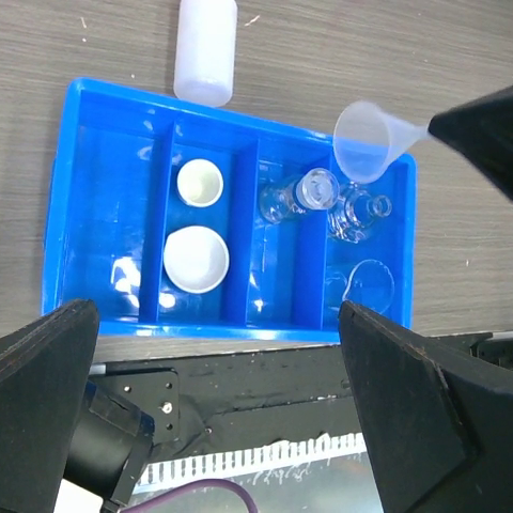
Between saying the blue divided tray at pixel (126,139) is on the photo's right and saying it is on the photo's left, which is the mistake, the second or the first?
the first
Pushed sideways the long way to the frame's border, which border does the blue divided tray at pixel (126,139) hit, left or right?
right
